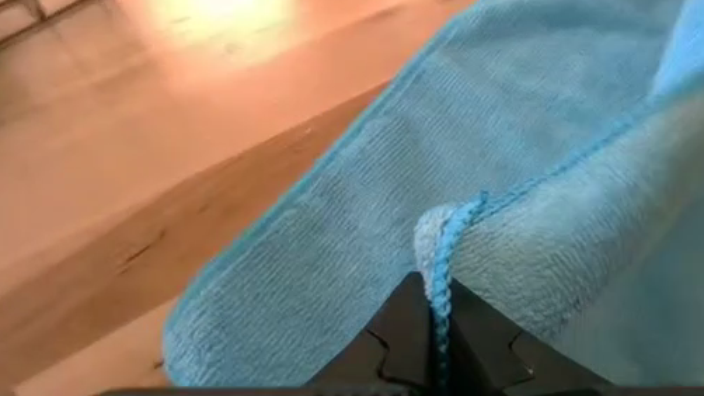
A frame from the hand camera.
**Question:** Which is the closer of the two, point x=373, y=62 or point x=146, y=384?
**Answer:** point x=146, y=384

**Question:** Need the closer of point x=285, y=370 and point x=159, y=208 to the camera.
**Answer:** point x=285, y=370

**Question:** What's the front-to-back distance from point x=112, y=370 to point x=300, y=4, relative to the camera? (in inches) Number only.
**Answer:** 3.6

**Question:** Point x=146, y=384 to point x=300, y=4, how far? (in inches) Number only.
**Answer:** 7.5

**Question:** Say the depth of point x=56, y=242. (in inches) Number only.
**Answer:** 6.9

